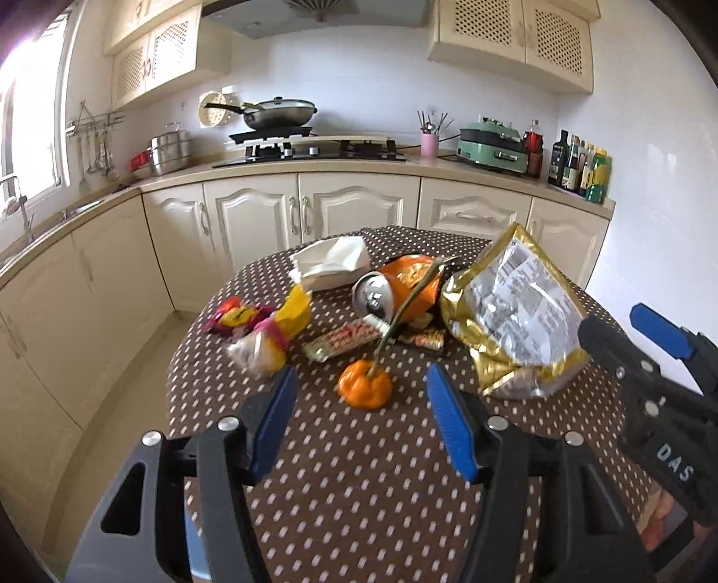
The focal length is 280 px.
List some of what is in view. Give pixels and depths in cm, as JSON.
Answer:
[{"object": "small orange fruit", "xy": [365, 388], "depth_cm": 19.6}, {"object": "cream cabinets", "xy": [269, 215], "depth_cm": 94.0}, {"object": "white crumpled bag", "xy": [332, 265], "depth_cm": 31.5}, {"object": "large gold foil bag", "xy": [512, 314], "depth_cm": 19.4}, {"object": "round bench", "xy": [359, 471], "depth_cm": 15.4}, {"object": "yellow snack packet", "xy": [274, 337], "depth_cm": 22.1}]

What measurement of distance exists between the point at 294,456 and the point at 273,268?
273 millimetres

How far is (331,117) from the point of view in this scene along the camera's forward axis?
1177mm

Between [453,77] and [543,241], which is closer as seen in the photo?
[543,241]

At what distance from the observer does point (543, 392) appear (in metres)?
0.165

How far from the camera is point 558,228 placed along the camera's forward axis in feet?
2.681

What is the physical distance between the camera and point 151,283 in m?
1.076

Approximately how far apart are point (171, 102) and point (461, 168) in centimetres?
177.1

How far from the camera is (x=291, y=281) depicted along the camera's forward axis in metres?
0.346

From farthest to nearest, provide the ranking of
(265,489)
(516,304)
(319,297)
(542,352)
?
(319,297)
(516,304)
(542,352)
(265,489)

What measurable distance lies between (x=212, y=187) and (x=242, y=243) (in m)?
0.260

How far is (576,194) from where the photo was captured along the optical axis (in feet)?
2.727

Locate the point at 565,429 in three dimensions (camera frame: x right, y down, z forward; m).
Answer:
(0.167, 0.107, 0.163)

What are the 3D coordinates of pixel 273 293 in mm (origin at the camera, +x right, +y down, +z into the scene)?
(-107, -8, 323)

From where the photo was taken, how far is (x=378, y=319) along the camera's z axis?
0.265 metres

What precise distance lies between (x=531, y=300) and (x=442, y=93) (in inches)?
53.57

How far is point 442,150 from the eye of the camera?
119.1 centimetres

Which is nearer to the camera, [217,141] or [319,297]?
[319,297]
